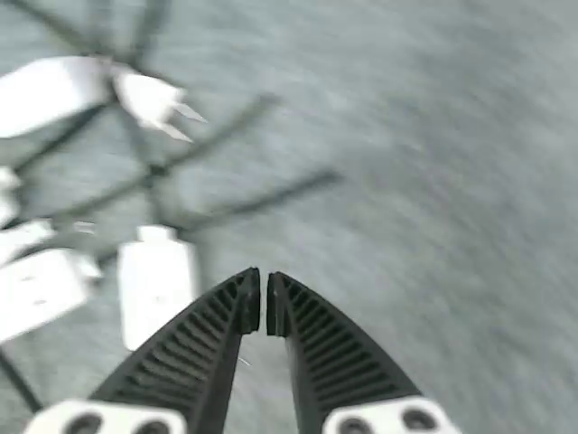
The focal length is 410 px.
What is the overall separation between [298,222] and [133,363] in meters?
0.131

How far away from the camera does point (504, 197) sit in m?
0.210

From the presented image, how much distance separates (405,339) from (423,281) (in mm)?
31

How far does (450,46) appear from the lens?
210 millimetres

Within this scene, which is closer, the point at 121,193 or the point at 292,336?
the point at 292,336

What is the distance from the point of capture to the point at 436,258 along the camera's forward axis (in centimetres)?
21.0

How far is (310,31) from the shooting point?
0.210 meters

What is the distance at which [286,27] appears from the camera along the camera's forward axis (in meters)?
0.210

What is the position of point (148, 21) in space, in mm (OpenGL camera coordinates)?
(-70, 98, -210)

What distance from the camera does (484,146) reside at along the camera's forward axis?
0.689ft

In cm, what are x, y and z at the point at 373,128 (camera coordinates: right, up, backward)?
(4.5, 4.3, -21.0)

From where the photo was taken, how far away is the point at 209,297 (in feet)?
0.367

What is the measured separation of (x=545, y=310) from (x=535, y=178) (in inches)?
2.65

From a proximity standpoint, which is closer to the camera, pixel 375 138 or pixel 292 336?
pixel 292 336

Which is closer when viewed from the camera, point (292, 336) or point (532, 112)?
point (292, 336)

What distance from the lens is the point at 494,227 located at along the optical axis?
20.9cm

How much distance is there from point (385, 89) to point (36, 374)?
0.230 m
